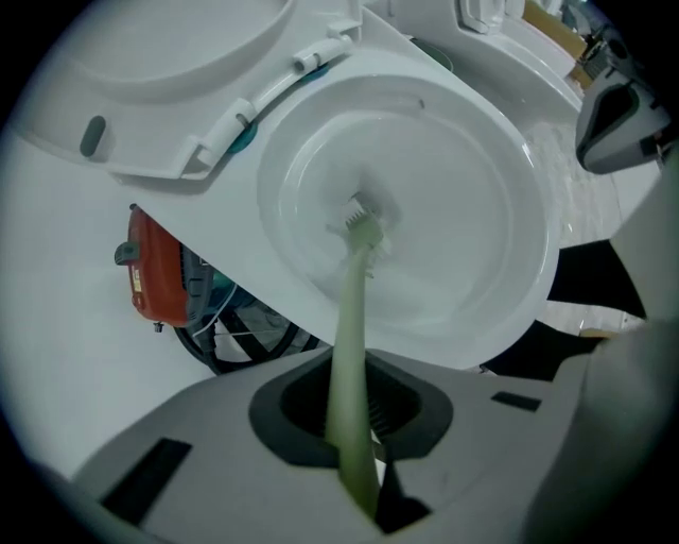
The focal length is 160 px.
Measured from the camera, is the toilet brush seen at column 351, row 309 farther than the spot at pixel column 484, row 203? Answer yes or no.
No.
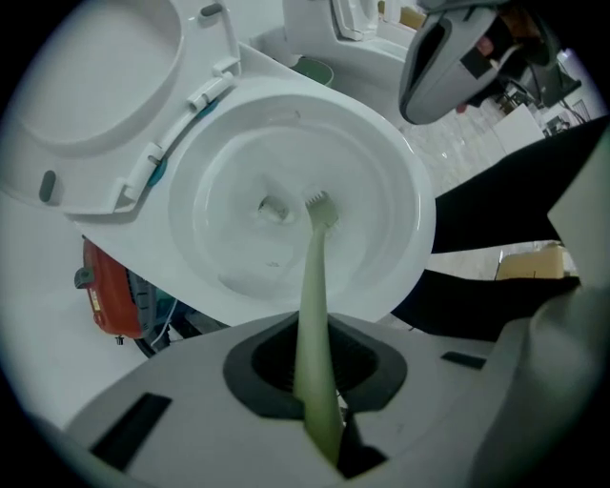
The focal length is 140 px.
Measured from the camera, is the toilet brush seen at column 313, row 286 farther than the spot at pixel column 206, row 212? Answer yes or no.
No.
